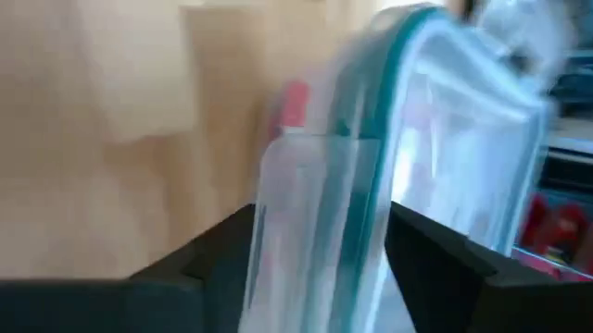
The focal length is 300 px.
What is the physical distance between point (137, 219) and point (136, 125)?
44mm

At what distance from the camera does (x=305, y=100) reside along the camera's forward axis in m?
0.185

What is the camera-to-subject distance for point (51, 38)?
0.346 ft

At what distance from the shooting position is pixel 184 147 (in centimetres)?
14.5

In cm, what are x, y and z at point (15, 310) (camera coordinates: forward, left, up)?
(3.4, 3.2, -1.6)

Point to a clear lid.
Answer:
(372, 185)

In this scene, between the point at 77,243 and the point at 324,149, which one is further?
the point at 77,243

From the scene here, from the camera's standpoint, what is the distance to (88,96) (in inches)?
4.57

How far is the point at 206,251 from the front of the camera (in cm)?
6.8

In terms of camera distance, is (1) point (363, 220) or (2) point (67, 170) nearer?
(1) point (363, 220)

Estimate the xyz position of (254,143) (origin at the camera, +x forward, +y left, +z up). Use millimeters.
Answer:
(170, 23, 13)

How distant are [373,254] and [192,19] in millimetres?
122

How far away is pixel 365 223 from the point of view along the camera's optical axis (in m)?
0.088

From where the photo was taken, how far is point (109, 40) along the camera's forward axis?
0.116 m

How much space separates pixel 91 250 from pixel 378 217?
4.81 inches

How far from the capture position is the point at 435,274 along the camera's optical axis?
7.4 cm

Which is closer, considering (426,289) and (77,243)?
(426,289)

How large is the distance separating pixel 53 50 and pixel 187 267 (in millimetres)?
100
